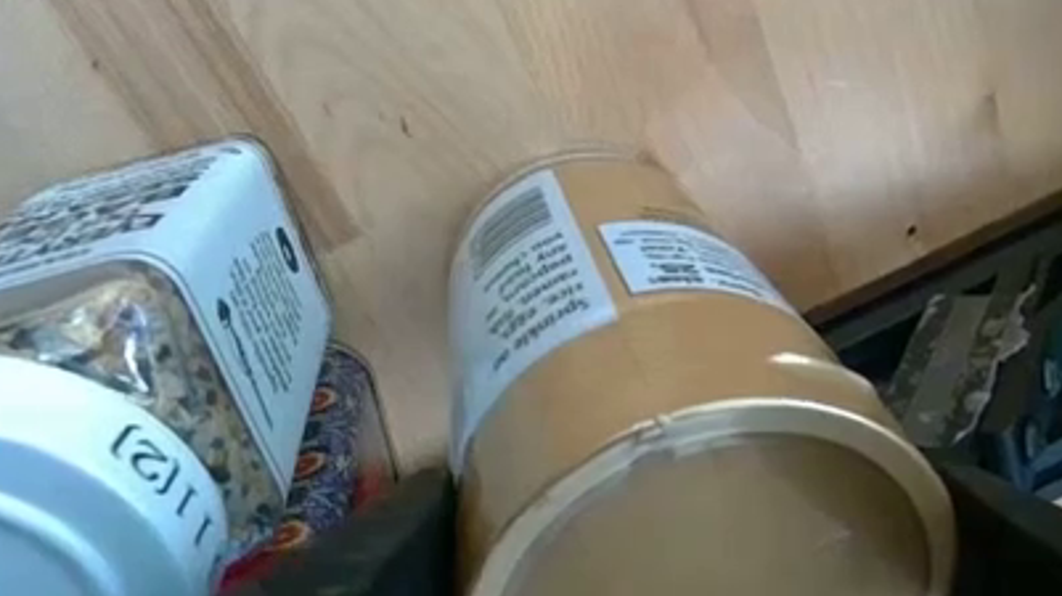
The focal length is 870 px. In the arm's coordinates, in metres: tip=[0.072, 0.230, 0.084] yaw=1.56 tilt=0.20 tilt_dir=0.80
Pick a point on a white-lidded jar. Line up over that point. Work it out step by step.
White-lidded jar: pixel (51, 464)
Going straight down, the gripper lands at: (714, 509)
Gap right in the image ≈ -0.066 m
Gap up in the image ≈ 0.022 m
Image right, in the arm's axes = (cos(yaw), sin(yaw)) = (cos(1.56), sin(1.56)) = (0.011, 1.000)
Image up, in the arm's axes = (-sin(yaw), cos(yaw)) = (-1.000, 0.011)
Move = gap right · image right + gap up · image up = -0.066 · (0.011, 1.000) + 0.022 · (-1.000, 0.011) = (-0.023, -0.066) m
New position = tip + move = (0.072, 0.230) + (-0.023, -0.066) = (0.049, 0.164) m
Distance to move = √((-0.023)² + (-0.066)²) = 0.070 m
Lined up to begin with (within 0.02 m)? 0.070 ≥ 0.02, so no
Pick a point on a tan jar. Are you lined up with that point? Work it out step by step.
Tan jar: pixel (634, 385)
Going straight down, the gripper lands at: (714, 509)
Gap right in the image ≈ -0.011 m
Gap up in the image ≈ 0.024 m
Image right, in the arm's axes = (cos(yaw), sin(yaw)) = (cos(1.56), sin(1.56)) = (0.011, 1.000)
Image up, in the arm's axes = (-sin(yaw), cos(yaw)) = (-1.000, 0.011)
Move = gap right · image right + gap up · image up = -0.011 · (0.011, 1.000) + 0.024 · (-1.000, 0.011) = (-0.024, -0.011) m
New position = tip + move = (0.072, 0.230) + (-0.024, -0.011) = (0.048, 0.219) m
Distance to move = √((-0.024)² + (-0.011)²) = 0.026 m
Lined up (within 0.02 m)? 0.026 ≥ 0.02, so no
